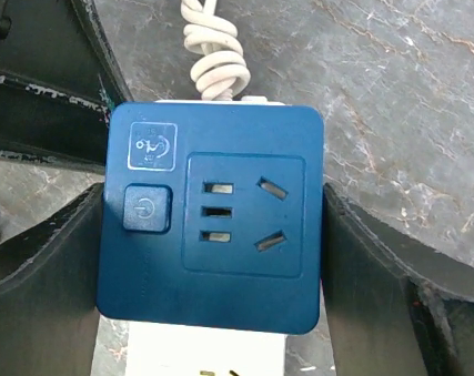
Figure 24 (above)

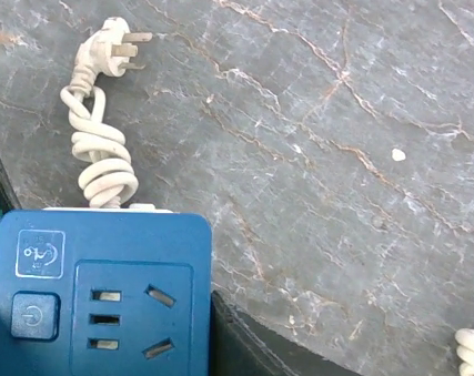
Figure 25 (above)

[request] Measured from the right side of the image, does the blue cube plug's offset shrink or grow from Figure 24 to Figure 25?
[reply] Grow
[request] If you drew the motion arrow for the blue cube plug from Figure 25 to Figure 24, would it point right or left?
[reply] Right
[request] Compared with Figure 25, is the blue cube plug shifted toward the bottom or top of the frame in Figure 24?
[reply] Top
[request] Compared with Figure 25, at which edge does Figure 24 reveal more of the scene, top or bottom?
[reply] Bottom
